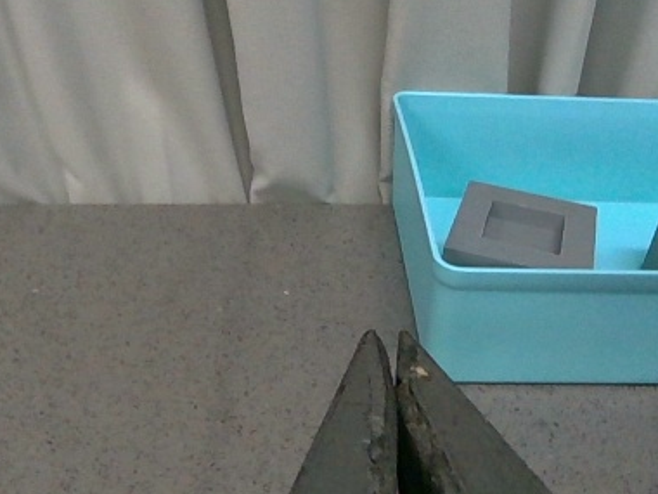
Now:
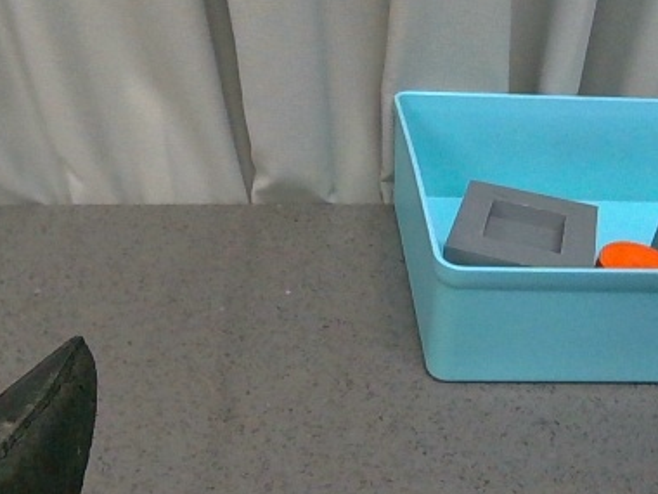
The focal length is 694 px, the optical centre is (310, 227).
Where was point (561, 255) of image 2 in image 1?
[561, 256]
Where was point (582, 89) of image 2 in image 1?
[581, 89]
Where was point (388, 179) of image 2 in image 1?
[387, 179]
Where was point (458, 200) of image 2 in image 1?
[457, 200]
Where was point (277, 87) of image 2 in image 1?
[276, 87]
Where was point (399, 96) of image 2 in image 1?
[397, 96]
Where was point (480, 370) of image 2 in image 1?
[479, 371]
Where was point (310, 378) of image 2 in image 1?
[308, 379]
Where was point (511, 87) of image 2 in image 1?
[510, 87]
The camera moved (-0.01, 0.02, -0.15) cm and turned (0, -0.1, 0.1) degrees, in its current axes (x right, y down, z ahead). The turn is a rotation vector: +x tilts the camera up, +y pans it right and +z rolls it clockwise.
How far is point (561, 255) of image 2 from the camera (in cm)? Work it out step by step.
Same point in image 1: (561, 256)
Lens distortion: small
Corrected for the turn = (561, 256) rotated by (0, 0.1, -0.1) degrees = (562, 256)
Shift in x = 562 - 561 = 1 px, too small to triangulate
Depth: about 43.3 cm
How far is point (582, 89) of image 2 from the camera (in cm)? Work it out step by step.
Same point in image 1: (581, 89)
Lens distortion: small
Corrected for the turn = (581, 89) rotated by (0, 0.1, -0.1) degrees = (582, 88)
Shift in y = 88 - 89 = -1 px, too small to triangulate
Depth: about 61.3 cm
